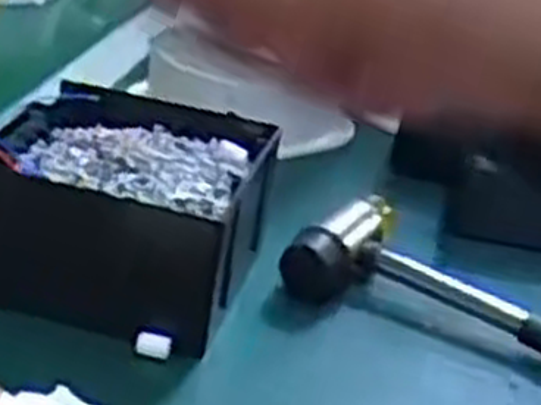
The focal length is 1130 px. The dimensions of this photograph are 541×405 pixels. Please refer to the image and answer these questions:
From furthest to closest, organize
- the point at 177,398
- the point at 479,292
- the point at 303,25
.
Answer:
the point at 479,292, the point at 177,398, the point at 303,25

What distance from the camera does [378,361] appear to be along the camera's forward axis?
54.3 cm

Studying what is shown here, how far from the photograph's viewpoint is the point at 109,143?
554mm

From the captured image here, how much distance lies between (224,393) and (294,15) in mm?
308

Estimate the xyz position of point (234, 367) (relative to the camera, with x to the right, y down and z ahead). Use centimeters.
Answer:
(-1.7, 7.6, 52.6)

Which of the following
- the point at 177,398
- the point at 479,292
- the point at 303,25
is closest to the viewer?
the point at 303,25

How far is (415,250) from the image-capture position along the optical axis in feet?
1.93

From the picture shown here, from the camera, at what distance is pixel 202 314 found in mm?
515

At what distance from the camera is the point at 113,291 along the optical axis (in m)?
0.52

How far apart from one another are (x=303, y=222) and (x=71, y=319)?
134 millimetres

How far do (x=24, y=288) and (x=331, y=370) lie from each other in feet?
0.49

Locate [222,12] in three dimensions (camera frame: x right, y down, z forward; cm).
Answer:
(-1.0, -4.0, 23.4)

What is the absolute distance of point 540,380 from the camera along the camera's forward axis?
542 millimetres

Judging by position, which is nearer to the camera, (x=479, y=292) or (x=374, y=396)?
(x=374, y=396)

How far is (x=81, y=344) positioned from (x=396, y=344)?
0.15 m

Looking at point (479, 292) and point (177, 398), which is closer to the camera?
point (177, 398)

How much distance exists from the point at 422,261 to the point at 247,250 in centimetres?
9.2

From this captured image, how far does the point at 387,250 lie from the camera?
591 mm

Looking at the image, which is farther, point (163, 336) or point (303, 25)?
point (163, 336)

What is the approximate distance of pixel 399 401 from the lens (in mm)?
517

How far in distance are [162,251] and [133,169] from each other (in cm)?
5.6

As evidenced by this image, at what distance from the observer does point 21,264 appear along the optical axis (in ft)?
1.73

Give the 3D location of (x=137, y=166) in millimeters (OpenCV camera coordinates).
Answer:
(-64, -17, 545)
